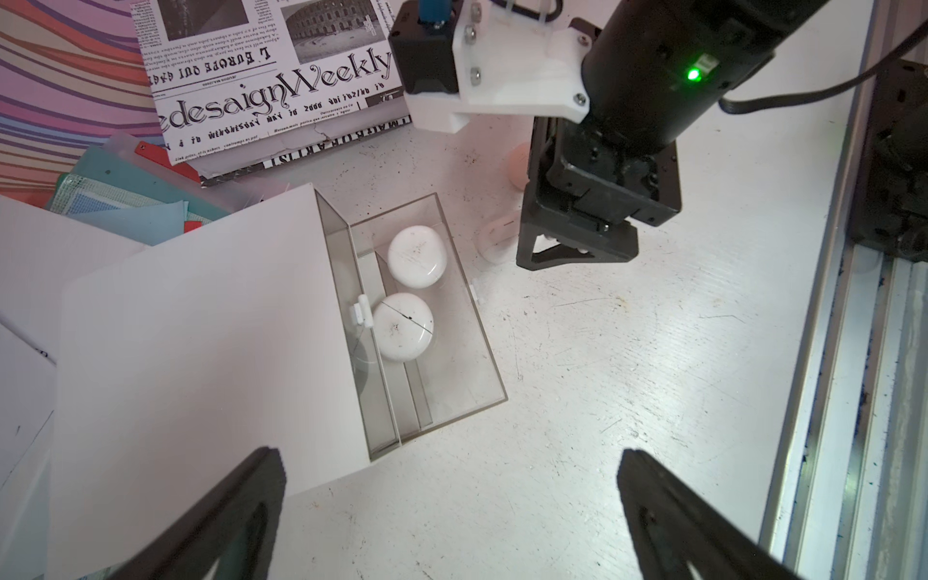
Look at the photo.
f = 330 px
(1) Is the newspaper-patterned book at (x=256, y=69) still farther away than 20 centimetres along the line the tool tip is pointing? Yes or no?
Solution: Yes
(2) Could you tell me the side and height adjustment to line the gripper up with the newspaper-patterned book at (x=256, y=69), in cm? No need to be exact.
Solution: You'd go 21 centimetres left and 12 centimetres up.
